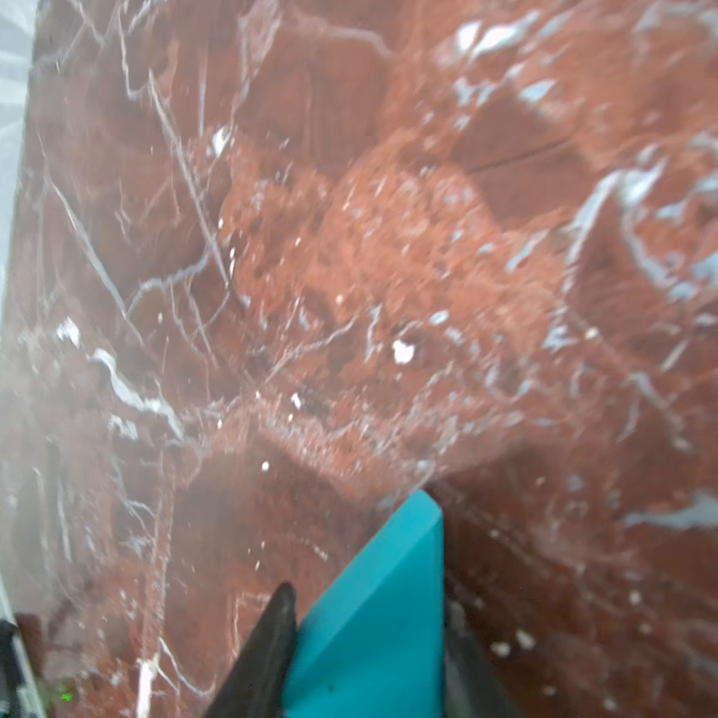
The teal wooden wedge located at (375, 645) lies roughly 2.4cm from the fingertips.
